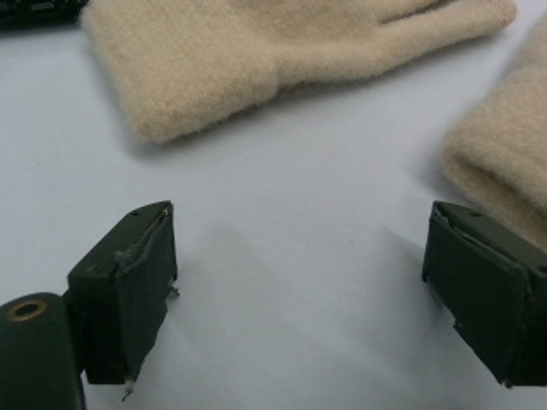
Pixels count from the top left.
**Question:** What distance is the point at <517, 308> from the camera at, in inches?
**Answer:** 2.5 in

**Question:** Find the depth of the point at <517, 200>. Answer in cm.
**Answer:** 10.6 cm

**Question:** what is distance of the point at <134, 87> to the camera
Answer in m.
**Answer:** 0.119 m

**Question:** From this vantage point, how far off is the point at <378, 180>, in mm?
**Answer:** 128 mm

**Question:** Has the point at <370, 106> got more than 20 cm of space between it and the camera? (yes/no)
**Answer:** No

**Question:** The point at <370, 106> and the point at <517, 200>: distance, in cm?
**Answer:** 6.1 cm

